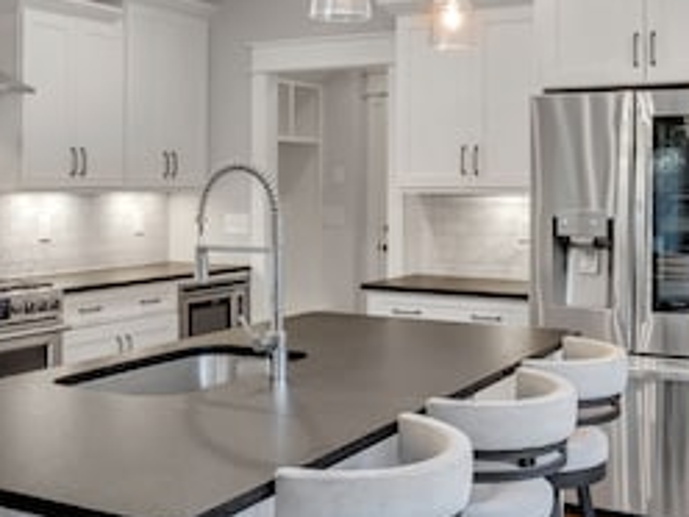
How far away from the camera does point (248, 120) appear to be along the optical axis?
240 inches

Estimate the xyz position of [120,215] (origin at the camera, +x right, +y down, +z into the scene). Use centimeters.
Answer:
(-132, -26, 591)

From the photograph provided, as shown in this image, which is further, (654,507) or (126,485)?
(654,507)

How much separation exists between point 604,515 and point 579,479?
184cm

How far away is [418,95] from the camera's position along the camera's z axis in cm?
530

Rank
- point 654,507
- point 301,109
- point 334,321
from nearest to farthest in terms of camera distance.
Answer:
point 334,321 → point 654,507 → point 301,109

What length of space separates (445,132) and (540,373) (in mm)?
2831

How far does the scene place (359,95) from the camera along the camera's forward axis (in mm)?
7098

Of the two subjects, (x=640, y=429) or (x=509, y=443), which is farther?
(x=640, y=429)

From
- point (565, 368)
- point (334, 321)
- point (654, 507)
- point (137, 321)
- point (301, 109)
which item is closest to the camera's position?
point (565, 368)

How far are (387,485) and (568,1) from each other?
343 centimetres

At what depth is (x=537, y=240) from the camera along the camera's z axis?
4613 millimetres

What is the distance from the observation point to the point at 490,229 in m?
5.54

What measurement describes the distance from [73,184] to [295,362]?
108 inches

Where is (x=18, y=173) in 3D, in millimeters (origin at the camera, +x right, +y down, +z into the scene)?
(-1618, -424, 4935)

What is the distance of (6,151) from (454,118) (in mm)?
2274

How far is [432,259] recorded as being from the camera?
18.6 ft

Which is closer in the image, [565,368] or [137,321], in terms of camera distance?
[565,368]

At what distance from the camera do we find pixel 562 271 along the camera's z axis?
455 cm

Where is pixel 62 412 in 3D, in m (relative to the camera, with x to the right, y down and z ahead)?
(-0.62, 0.33, 2.22)

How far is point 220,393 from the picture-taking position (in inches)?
97.2

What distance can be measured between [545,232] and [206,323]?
2123 millimetres

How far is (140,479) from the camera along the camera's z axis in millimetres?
1730
